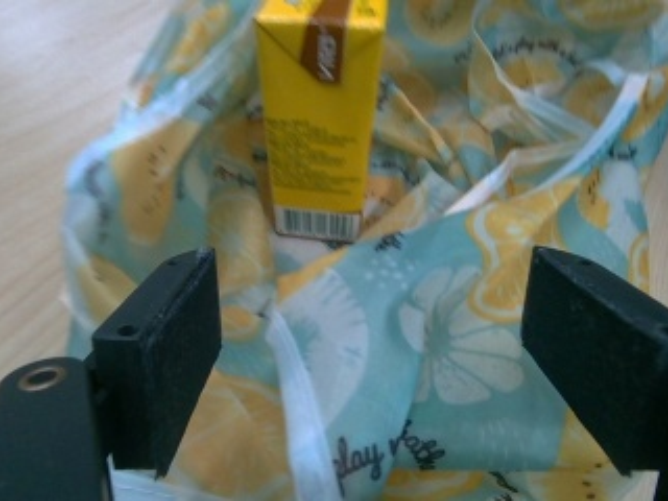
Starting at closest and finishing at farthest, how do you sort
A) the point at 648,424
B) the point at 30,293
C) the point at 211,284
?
1. the point at 648,424
2. the point at 211,284
3. the point at 30,293

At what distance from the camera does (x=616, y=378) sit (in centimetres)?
7.3

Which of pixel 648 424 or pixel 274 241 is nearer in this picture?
pixel 648 424

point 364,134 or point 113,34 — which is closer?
point 364,134

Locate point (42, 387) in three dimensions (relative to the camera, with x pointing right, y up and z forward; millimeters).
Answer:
(-40, -19, 61)

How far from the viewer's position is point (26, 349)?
184 mm

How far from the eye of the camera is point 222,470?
0.149 metres

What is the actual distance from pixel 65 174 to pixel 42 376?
0.217m

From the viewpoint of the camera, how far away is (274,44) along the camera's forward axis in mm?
143

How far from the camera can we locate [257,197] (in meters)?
0.214

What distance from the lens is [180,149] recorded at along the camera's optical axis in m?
0.174

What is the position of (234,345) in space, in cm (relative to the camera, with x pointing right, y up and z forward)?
(-3.8, -3.6, 17.2)

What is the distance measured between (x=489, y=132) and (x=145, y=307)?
225 mm

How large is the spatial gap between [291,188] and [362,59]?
65mm

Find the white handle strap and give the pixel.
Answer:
[299, 401]

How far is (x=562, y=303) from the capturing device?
0.284 ft

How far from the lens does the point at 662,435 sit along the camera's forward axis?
0.067 metres

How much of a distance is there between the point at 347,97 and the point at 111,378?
120mm
